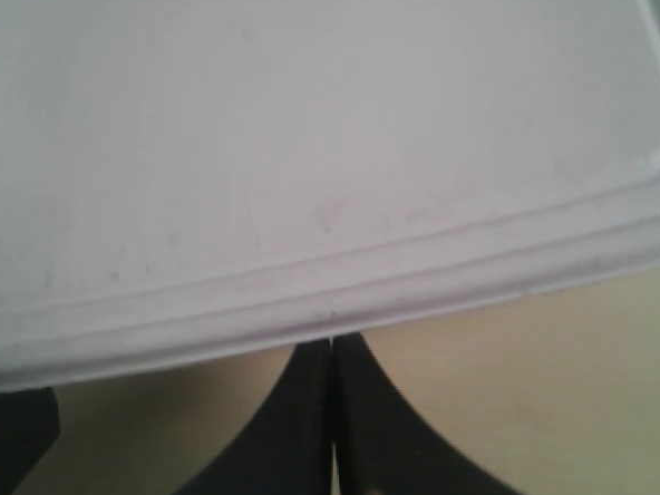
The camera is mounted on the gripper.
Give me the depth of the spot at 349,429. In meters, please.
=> 0.084m
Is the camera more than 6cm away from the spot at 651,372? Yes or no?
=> Yes
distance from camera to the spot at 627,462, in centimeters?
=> 14.3cm
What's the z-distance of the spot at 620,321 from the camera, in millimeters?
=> 151mm
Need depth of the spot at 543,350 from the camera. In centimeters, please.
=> 15.3cm
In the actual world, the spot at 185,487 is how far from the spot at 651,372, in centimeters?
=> 12.8cm
